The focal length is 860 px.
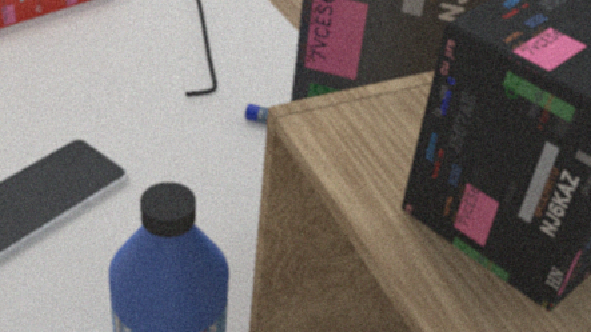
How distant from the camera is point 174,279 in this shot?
18.16 inches

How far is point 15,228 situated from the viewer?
2.193 feet

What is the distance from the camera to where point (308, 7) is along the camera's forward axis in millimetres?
525

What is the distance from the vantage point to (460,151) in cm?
27.6

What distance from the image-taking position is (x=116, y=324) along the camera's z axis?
0.49 metres

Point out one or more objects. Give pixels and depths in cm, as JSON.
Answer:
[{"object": "phone", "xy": [34, 200], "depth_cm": 69.4}]

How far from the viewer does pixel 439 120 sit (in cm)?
27.7

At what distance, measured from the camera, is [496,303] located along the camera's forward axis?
280 mm

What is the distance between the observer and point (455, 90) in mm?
267
